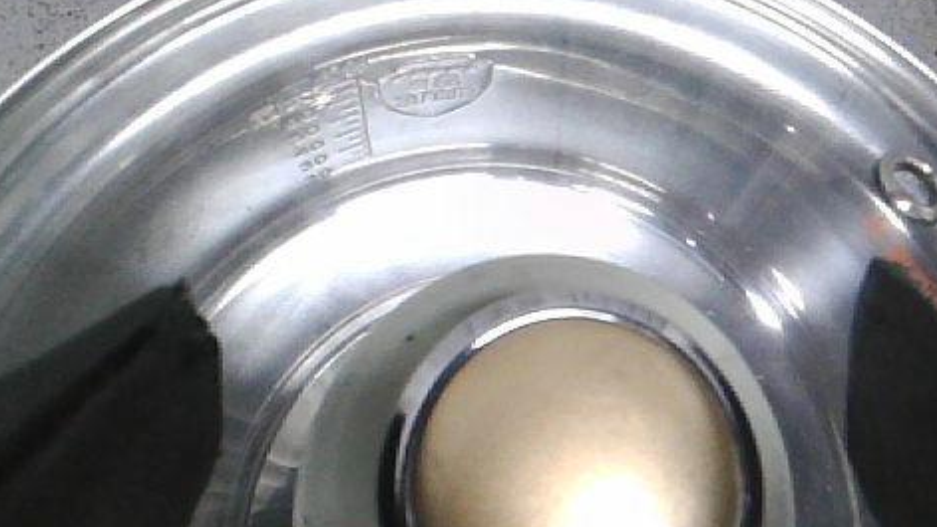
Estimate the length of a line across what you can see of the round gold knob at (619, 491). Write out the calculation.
Physical size ≈ 3.9 cm
Opposite edges: (408, 491), (743, 491)
Size in the image = 743 - 408 = 335 px
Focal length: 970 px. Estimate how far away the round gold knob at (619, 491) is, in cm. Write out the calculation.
Depth = focal length × physical size / size in the image = 970 × 3.9 / 335 = 11.3 cm
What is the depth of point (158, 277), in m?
0.20
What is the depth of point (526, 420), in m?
0.11
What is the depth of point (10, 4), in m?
0.34
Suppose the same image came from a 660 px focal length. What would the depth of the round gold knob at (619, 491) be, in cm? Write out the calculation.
Depth = focal length × physical size / size in the image = 660 × 3.9 / 335 = 7.7 cm
